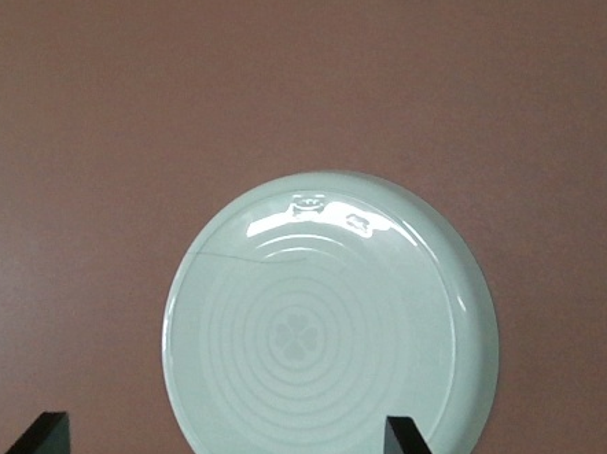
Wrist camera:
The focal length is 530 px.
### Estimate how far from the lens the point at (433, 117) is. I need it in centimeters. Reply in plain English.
Approximately 27.7 cm.

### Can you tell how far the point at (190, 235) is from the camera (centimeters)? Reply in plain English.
It's roughly 32.2 cm from the lens.

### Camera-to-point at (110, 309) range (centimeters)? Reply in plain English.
It's roughly 33.5 cm from the lens.

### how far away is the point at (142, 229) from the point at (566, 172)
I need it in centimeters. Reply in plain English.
It comes to 24.1 cm.

